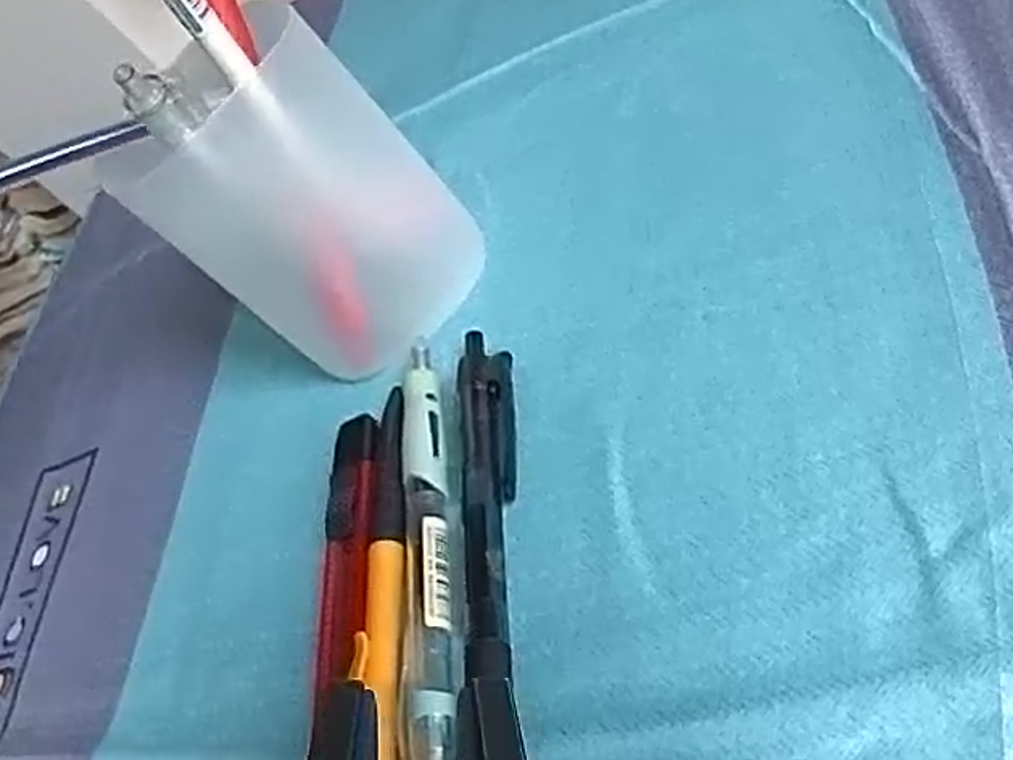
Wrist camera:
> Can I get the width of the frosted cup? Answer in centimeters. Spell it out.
seven centimetres
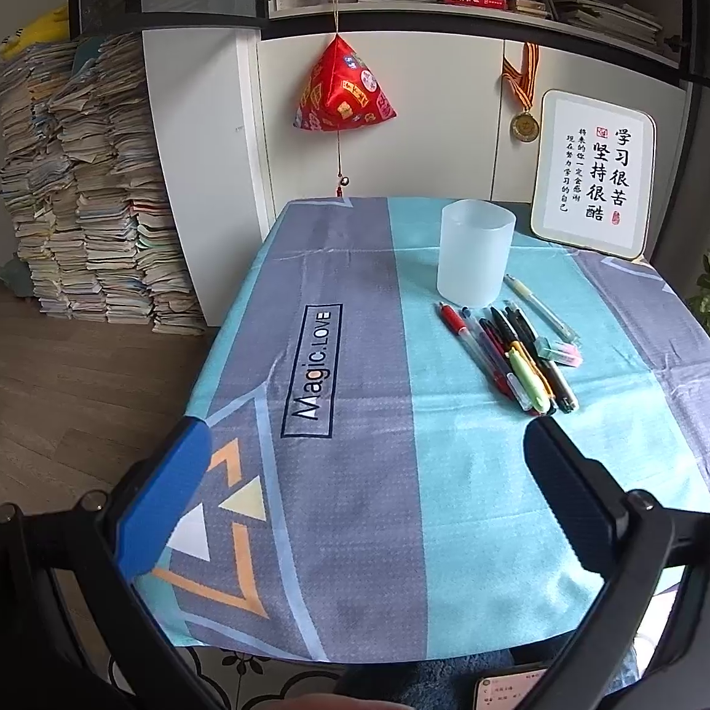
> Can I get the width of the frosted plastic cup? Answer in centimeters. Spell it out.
seven centimetres
